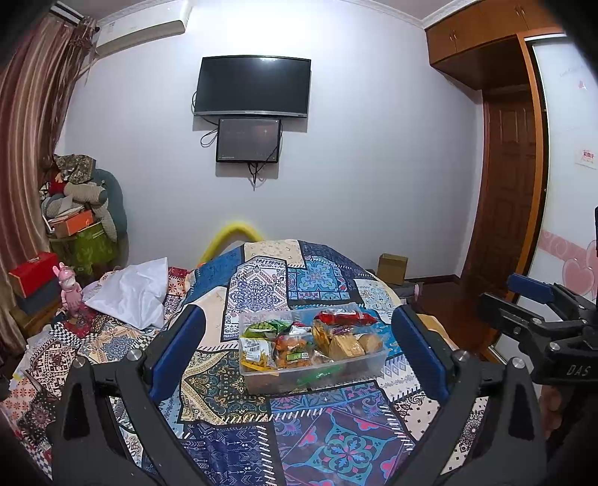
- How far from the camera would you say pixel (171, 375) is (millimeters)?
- 72 millimeters
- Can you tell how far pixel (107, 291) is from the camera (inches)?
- 28.8 inches
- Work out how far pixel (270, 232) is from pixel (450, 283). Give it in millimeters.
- 1911 millimeters
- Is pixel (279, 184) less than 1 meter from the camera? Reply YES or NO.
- NO
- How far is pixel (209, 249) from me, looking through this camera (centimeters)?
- 152.3 centimeters
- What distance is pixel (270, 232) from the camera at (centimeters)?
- 158.7 centimeters
